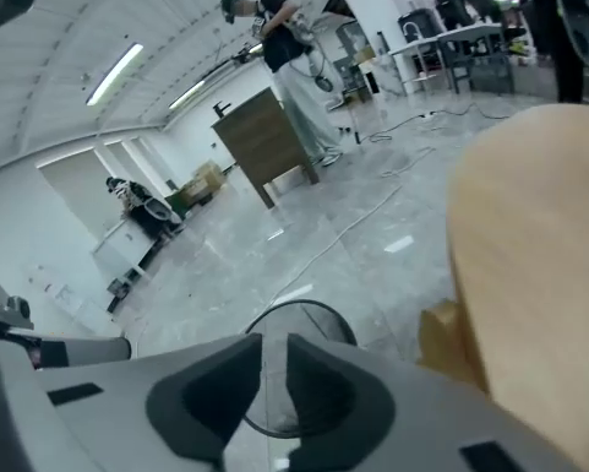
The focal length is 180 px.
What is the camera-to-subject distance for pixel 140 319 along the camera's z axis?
1188 mm

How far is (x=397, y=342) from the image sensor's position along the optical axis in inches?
16.50

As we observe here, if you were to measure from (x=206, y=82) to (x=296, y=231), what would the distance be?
5.879m

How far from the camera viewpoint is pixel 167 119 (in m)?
4.525

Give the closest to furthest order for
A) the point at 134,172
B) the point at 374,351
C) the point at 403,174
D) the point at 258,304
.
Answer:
1. the point at 374,351
2. the point at 258,304
3. the point at 403,174
4. the point at 134,172

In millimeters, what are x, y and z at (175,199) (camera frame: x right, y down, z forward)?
(-2297, -745, 3165)

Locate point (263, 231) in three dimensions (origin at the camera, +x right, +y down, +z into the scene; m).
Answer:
(-0.204, -0.034, 1.232)

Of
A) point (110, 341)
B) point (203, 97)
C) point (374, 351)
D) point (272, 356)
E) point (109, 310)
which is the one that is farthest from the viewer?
point (203, 97)

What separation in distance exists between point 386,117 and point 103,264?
14.012 ft

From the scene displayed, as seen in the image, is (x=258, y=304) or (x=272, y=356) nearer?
(x=272, y=356)

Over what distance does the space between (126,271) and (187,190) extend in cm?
188.9

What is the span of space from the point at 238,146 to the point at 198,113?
17.558 ft

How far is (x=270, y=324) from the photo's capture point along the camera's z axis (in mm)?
377

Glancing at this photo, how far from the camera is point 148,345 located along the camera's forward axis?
87.0cm

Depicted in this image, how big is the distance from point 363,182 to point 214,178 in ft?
10.442

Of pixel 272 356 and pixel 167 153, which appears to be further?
pixel 167 153

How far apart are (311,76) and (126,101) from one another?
439.5 cm

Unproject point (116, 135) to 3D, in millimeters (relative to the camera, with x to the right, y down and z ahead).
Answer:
(-4070, -2453, 2933)

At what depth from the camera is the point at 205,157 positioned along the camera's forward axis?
5.370 metres

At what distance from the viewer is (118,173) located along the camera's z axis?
284.6 cm

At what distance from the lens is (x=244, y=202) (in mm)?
1958

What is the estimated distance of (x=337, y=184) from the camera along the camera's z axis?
4.024 ft

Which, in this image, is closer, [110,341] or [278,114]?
[110,341]
